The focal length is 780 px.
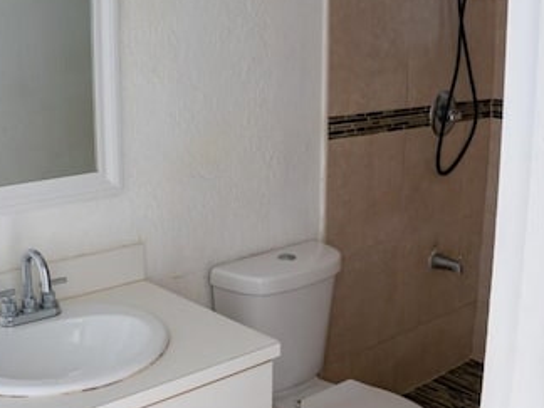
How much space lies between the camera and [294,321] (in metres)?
2.16

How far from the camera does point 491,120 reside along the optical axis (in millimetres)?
3067

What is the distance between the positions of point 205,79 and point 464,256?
150 cm

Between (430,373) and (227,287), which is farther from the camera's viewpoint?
(430,373)

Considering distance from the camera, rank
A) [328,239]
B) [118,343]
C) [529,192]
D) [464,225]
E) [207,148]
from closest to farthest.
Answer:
[529,192], [118,343], [207,148], [328,239], [464,225]

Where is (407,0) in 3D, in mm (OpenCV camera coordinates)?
(446, -671, 2555)

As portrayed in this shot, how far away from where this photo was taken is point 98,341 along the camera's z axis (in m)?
1.73

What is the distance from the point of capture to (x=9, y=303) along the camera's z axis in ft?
5.53

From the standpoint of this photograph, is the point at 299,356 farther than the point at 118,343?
Yes

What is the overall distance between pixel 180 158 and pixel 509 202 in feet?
5.03

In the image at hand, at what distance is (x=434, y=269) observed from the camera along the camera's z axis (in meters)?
2.91

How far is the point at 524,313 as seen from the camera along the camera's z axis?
55 centimetres

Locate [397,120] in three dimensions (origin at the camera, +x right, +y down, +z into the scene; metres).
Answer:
(0.42, -0.28, 2.61)

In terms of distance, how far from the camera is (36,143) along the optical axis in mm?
1782

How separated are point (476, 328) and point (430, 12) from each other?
53.1 inches

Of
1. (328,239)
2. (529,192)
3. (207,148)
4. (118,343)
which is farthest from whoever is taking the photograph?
(328,239)

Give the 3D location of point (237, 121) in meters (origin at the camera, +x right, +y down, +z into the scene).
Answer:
(-0.09, -0.23, 2.14)

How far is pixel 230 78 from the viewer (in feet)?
6.89

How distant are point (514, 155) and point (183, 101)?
153cm

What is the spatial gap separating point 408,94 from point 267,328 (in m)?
1.00

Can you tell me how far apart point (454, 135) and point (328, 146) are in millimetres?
717

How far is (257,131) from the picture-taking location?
219 cm

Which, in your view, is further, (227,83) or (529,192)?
(227,83)
